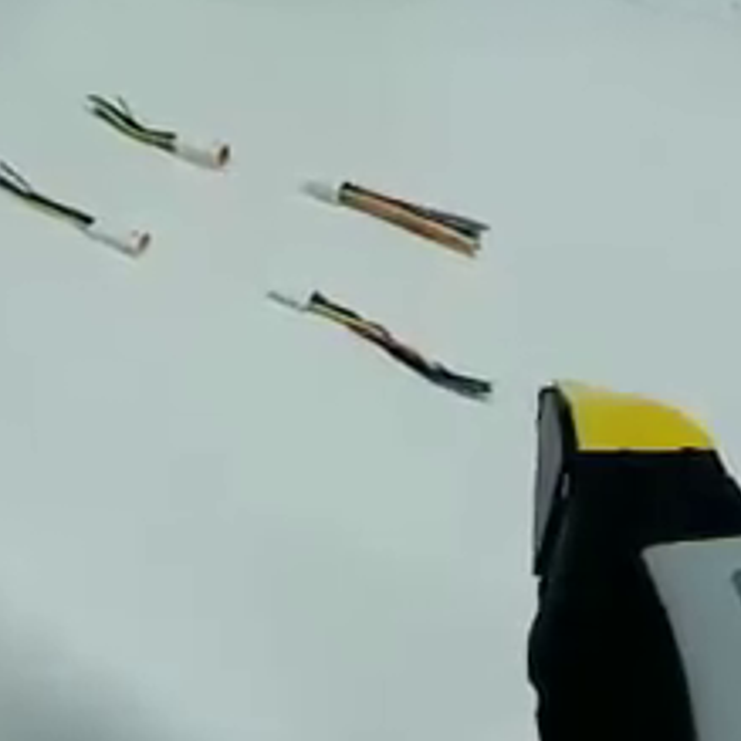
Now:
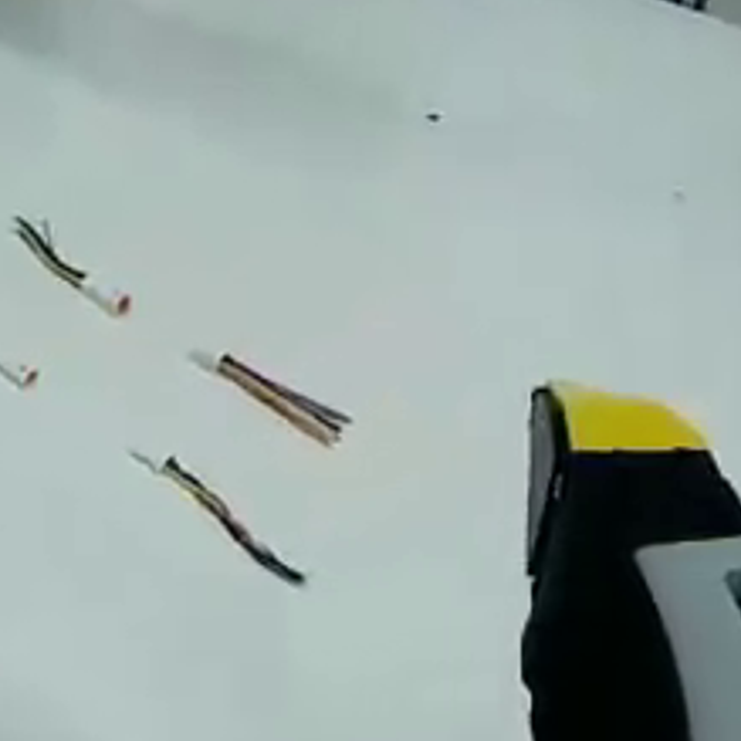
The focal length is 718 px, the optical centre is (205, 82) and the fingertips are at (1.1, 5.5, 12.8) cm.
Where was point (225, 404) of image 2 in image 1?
[354, 230]
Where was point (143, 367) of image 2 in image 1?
[257, 210]
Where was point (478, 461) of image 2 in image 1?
[622, 249]
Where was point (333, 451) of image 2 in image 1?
[476, 258]
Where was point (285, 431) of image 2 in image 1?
[423, 246]
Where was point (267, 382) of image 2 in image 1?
[396, 202]
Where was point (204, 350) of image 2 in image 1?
[319, 182]
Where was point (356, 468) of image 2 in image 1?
[506, 271]
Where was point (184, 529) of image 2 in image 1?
[341, 358]
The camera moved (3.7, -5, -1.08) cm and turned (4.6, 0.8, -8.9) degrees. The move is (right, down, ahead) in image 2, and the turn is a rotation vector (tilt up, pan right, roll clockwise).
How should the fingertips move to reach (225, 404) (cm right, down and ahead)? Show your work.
In image 1: (354, 230)
Lens distortion: too large to triangulate
Depth ≈ 30.1 cm
Right of the camera ≈ 0.9 cm
Down from the camera ≈ 14.6 cm
Offset = (right, down, depth) - fingertips = (0.9, 14.6, 30.1) - (1.1, 5.5, 12.8) = (-0.2, 9.1, 17.3) cm
Between the fingers? no
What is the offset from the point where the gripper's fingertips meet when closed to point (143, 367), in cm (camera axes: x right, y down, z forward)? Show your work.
In image 1: (257, 210)
Lens distortion: too large to triangulate
Depth ≈ 31.7 cm
Right of the camera ≈ -2.9 cm
Down from the camera ≈ 13.4 cm
Offset = (right, down, depth) - fingertips = (-2.9, 13.4, 31.7) - (1.1, 5.5, 12.8) = (-4.0, 7.9, 18.9) cm
Between the fingers? no
